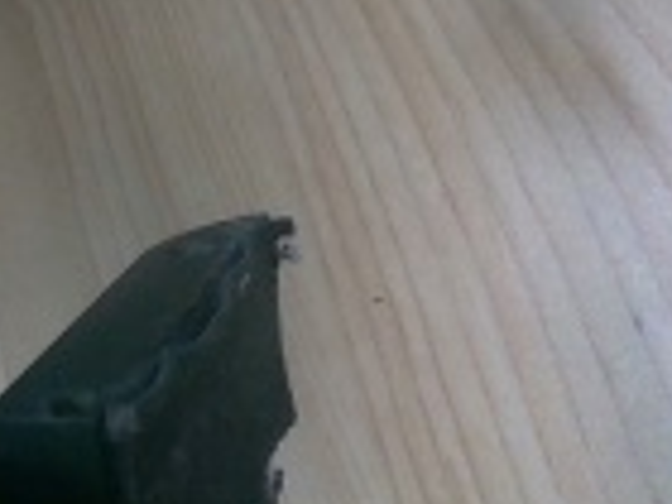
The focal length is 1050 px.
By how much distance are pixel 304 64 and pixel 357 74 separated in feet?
0.037

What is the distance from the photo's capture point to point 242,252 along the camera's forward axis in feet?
0.316

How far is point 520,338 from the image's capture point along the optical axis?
0.583 ft

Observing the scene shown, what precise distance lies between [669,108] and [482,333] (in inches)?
2.23

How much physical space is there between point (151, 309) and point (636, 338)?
0.108m

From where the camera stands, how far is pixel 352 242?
0.634 feet

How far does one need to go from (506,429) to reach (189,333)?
0.099 m

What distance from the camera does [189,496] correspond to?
0.082 meters

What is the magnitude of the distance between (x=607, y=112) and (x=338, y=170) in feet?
0.171

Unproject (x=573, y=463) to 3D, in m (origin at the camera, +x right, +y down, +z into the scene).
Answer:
(0.039, 0.034, 0.166)

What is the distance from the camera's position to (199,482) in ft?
0.274

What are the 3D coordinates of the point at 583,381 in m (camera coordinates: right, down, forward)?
(0.042, 0.022, 0.172)

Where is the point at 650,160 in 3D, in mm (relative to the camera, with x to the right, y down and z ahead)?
(58, -17, 186)

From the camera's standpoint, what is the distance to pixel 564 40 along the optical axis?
0.202 m

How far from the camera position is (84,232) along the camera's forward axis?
8.16 inches

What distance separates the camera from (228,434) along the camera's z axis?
90 millimetres

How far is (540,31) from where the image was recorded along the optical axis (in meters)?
0.204

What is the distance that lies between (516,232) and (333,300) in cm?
3.5
